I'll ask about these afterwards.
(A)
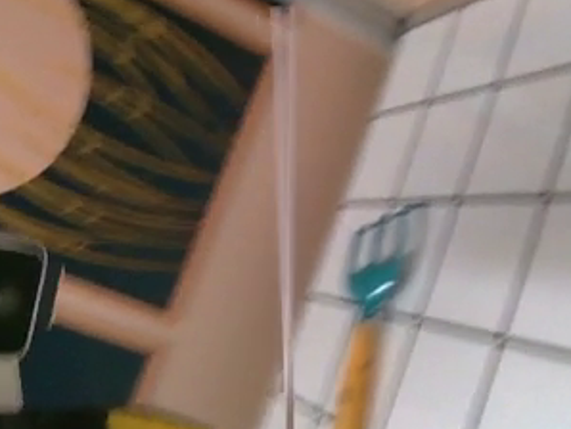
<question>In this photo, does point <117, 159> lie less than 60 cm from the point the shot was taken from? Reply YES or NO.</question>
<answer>NO</answer>
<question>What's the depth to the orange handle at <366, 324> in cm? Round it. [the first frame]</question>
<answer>62 cm</answer>
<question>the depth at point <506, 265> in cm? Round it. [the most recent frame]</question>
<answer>52 cm</answer>
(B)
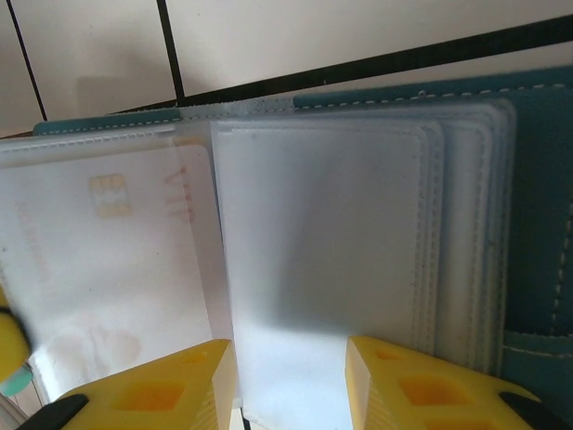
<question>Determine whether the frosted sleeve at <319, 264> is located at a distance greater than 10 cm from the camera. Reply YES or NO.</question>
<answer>NO</answer>
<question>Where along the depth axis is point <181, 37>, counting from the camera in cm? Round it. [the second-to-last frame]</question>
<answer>81 cm</answer>
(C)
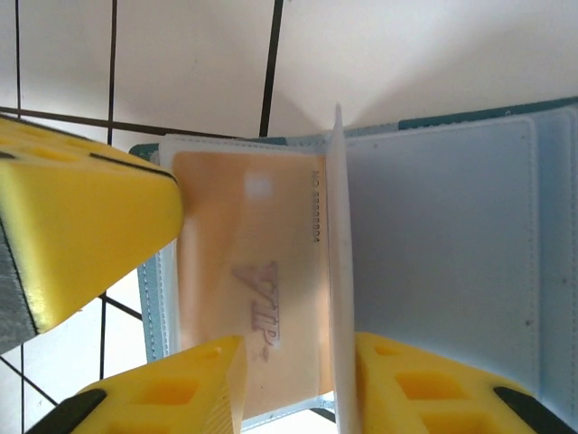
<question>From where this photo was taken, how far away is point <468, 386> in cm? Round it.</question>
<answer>6 cm</answer>
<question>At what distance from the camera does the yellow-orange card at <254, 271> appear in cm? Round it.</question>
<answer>11 cm</answer>
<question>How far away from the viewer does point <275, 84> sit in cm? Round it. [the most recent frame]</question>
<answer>14 cm</answer>
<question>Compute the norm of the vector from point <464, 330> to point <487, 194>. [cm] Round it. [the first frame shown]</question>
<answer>11 cm</answer>
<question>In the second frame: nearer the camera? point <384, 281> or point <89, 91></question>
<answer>point <384, 281></answer>
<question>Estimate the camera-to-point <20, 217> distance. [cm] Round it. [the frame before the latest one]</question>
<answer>9 cm</answer>
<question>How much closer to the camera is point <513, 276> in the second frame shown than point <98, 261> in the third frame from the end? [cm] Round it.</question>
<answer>71 cm</answer>
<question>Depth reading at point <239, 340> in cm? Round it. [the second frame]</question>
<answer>10 cm</answer>
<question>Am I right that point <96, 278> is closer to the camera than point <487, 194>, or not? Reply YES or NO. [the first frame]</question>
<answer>NO</answer>
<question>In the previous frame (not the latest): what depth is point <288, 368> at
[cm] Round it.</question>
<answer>10 cm</answer>
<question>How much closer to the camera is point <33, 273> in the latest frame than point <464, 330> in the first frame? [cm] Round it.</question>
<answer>46 cm</answer>
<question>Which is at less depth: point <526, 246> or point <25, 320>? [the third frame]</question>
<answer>point <25, 320></answer>
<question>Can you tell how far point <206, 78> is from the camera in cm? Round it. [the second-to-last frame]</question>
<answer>11 cm</answer>
